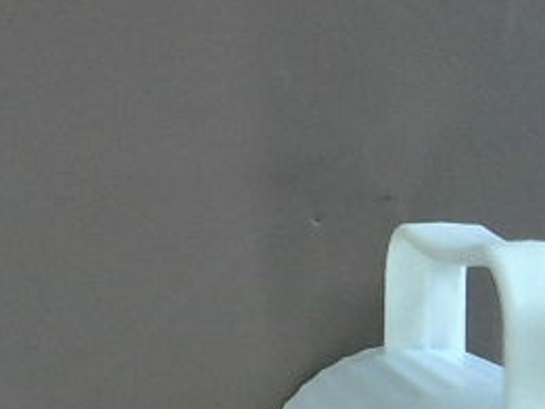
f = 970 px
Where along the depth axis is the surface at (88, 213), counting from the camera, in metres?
~0.225 metres

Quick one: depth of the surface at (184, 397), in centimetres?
~22.9 centimetres

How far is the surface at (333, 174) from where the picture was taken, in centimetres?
~23.3 centimetres

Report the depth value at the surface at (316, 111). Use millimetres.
~232 millimetres

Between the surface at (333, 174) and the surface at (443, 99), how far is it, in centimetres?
~3.2 centimetres

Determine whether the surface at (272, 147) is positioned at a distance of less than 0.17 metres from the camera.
no

